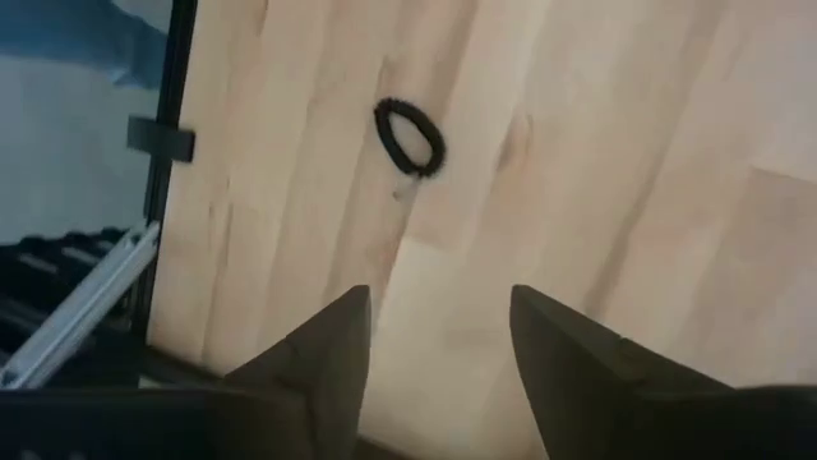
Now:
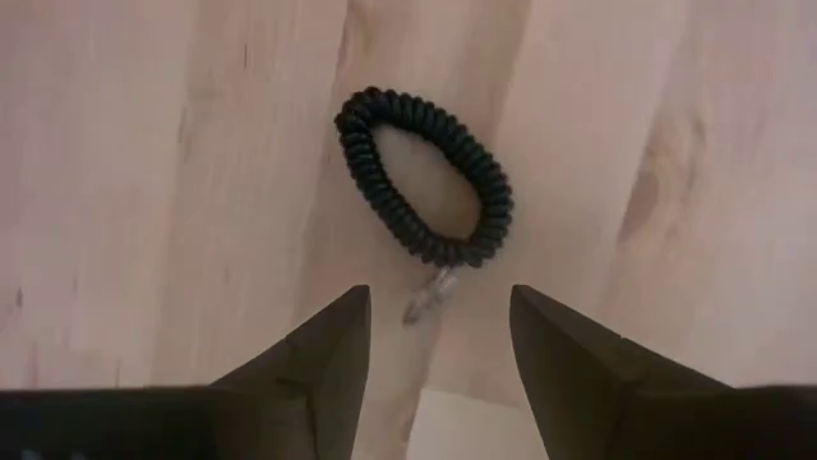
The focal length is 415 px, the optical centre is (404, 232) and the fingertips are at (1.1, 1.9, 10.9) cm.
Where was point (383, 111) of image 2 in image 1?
[394, 108]
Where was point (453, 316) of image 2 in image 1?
[419, 201]
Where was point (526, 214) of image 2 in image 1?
[453, 157]
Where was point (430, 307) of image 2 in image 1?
[407, 193]
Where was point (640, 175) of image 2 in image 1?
[505, 142]
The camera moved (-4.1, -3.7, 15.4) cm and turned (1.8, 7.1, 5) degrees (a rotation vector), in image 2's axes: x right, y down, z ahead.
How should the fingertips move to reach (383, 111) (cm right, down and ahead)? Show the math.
Same point in image 1: (394, 108)
Lens distortion: small
Corrected for the turn = (394, 108) rotated by (-1.8, -7.1, -5) degrees = (332, 124)
Parallax in x = 332 - 383 = -51 px
Pixels from centre = 332 - 404 = -72 px
Depth = (focal length * move right - pixels from centre * move ahead) / parallax = (415 * (-4.1) - (-72) * 15.4) / (-51) = (-1701.5 - (-1108.8)) / (-51) = -592.7 / (-51) = 11.6 cm
Right of the camera = (x - centre x) * depth / focal length = (383 - 404) * 11.6 / 415 = -0.6 cm
Down from the camera = (y - centre y) * depth / focal length = (111 - 232) * 11.6 / 415 = -3.4 cm
Offset = (right, down, depth) - fingertips = (-0.6, -3.4, 11.6) - (1.1, 1.9, 10.9) = (-1.7, -5.3, 0.7) cm
Would closing now pinch that exact spot? no
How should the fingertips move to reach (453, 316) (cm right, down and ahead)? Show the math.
Same point in image 1: (419, 201)
Lens distortion: small
Corrected for the turn = (419, 201) rotated by (-1.8, -7.1, -5) degrees = (365, 215)
Parallax in y = 215 - 316 = -101 px
Pixels from centre = 215 - 232 = -17 px
Depth = (focal length * move down - pixels from centre * move ahead) / parallax = (415 * (-3.7) - (-17) * 15.4) / (-101) = (-1535.5 - (-261.8)) / (-101) = -1273.7 / (-101) = 12.6 cm
Right of the camera = (x - centre x) * depth / focal length = (453 - 404) * 12.6 / 415 = 1.5 cm
Down from the camera = (y - centre y) * depth / focal length = (316 - 232) * 12.6 / 415 = 2.6 cm
Offset = (right, down, depth) - fingertips = (1.5, 2.6, 12.6) - (1.1, 1.9, 10.9) = (0.4, 0.7, 1.7) cm
Would closing now pinch that exact spot? maybe
